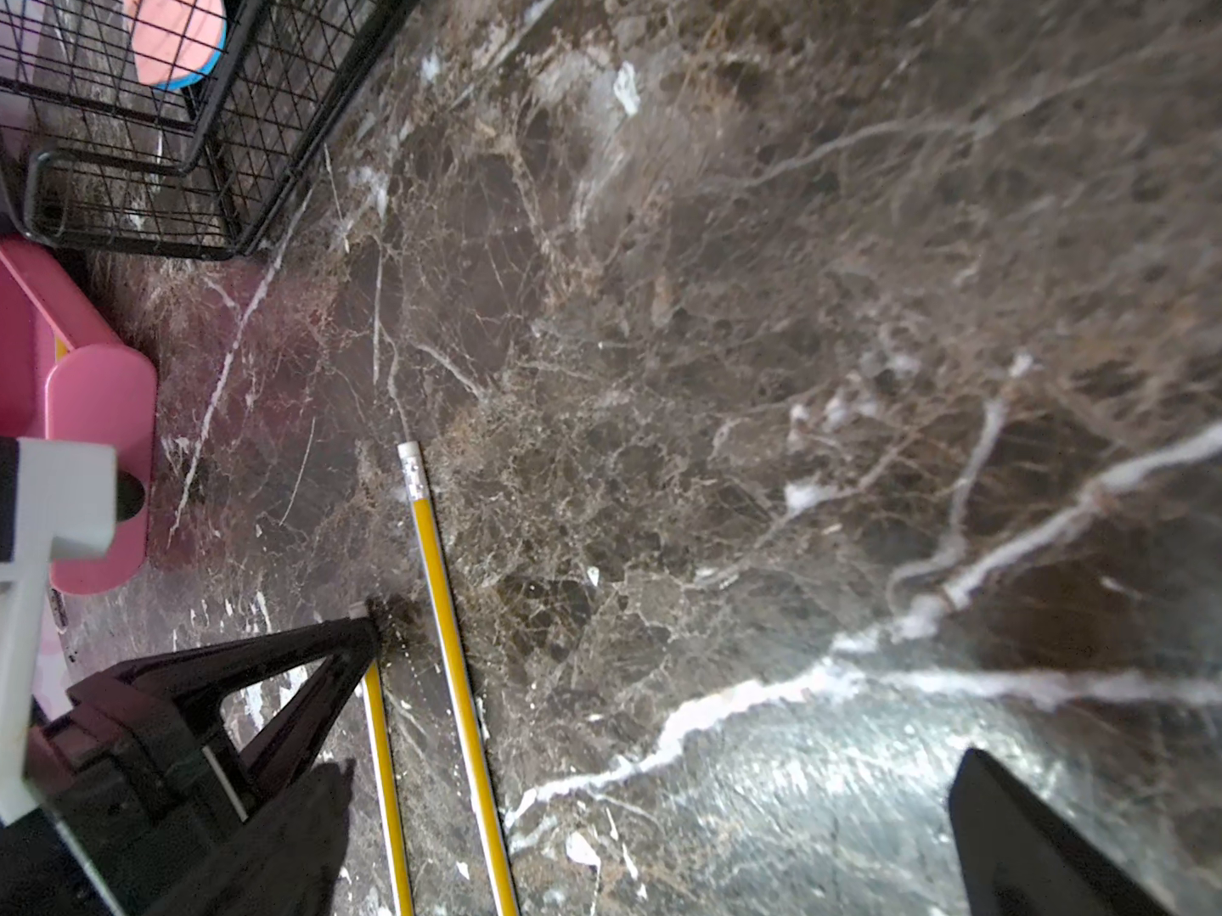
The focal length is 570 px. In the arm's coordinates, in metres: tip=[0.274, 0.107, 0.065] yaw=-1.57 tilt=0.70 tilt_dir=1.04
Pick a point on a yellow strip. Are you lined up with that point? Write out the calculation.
Yellow strip: at (368, 683)
Spot straight below the gripper: (776, 670)
Error right in the picture ≈ -0.179 m
Error up in the picture ≈ -0.055 m
Picture right, in the arm's axes = (cos(yaw), sin(yaw)) = (cos(-1.57), sin(-1.57)) = (0.001, -1.000)
Picture up, in the arm's axes = (-sin(yaw), cos(yaw)) = (1.000, 0.001)
Move = error right × picture right + error up × picture up = -0.179 × (0.001, -1.000) + (-0.055) × (1.000, 0.001) = (-0.055, 0.179) m
Target = tip + move = (0.274, 0.107) + (-0.055, 0.179) = (0.219, 0.286) m
Length of the move = √((-0.055)² + 0.179²) = 0.187 m
Lined up (within 0.02 m)? 0.187 ≥ 0.02, so no
